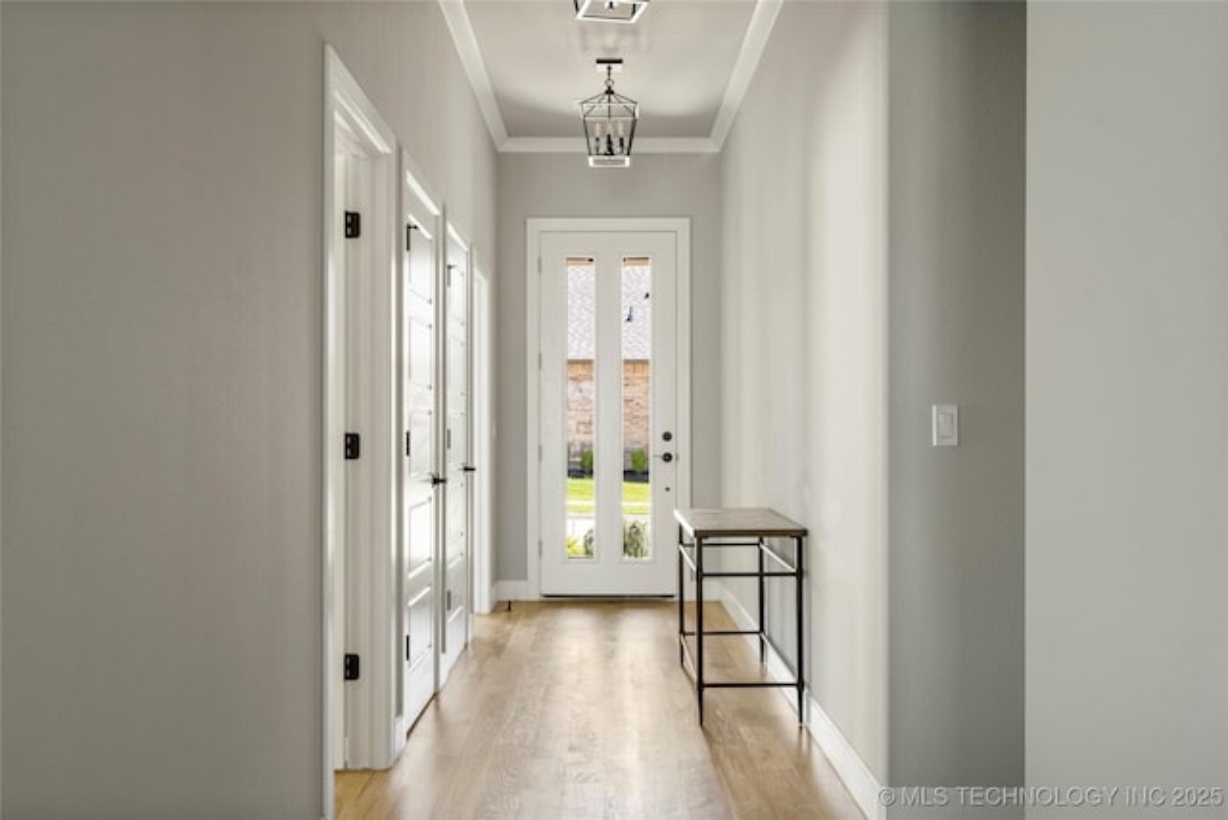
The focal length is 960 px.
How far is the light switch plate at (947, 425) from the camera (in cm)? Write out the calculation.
Edges: (945, 404), (945, 446)
Real span ≈ 11.8 cm
Span in pixels = 446 − 404 = 42 px
Depth = focal length × real span / span in pixels = 960 × 11.8 / 42 = 269.7 cm
